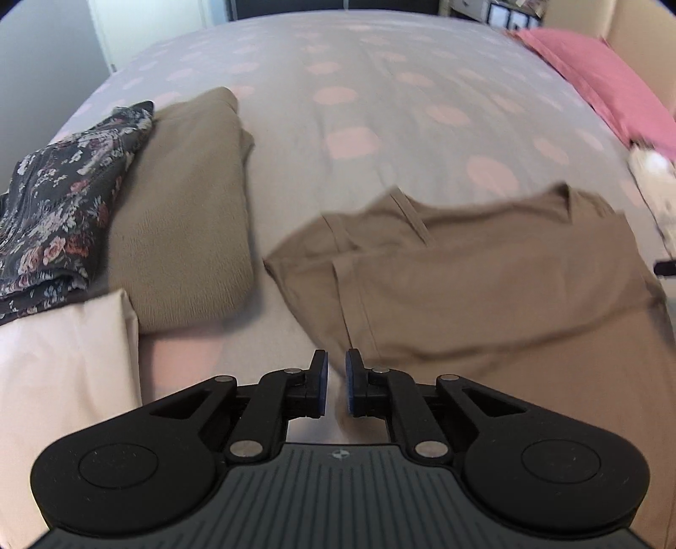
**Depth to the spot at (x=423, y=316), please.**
Estimated at 9.1 in.

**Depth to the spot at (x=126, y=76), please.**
Estimated at 26.5 in.

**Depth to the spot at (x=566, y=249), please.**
Estimated at 11.0 in.

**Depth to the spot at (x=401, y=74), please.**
Estimated at 20.6 in.

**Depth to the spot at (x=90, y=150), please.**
Estimated at 9.2 in.

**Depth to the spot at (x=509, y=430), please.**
Estimated at 2.4 in.

